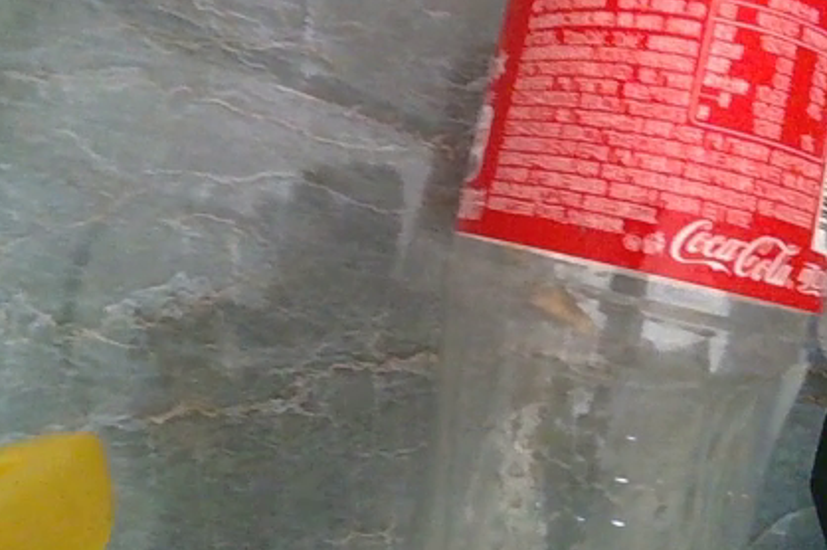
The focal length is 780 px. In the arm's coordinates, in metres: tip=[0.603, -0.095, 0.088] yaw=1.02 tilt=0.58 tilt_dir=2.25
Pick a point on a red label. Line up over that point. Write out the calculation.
Red label: pixel (671, 107)
Going straight down, the gripper lands at: (394, 362)
Gap right in the image ≈ 0.032 m
Gap up in the image ≈ 0.043 m
Image right, in the arm's axes = (cos(yaw), sin(yaw)) = (cos(1.02), sin(1.02)) = (0.523, 0.852)
Image up, in the arm's axes = (-sin(yaw), cos(yaw)) = (-0.852, 0.523)
Move = gap right · image right + gap up · image up = 0.032 · (0.523, 0.852) + 0.043 · (-0.852, 0.523) = (-0.020, 0.050) m
New position = tip + move = (0.603, -0.095) + (-0.020, 0.050) = (0.583, -0.045) m
Length of the move = √((-0.020)² + 0.050²) = 0.054 m
Lined up before the move (within 0.02 m)? 0.054 ≥ 0.02, so no
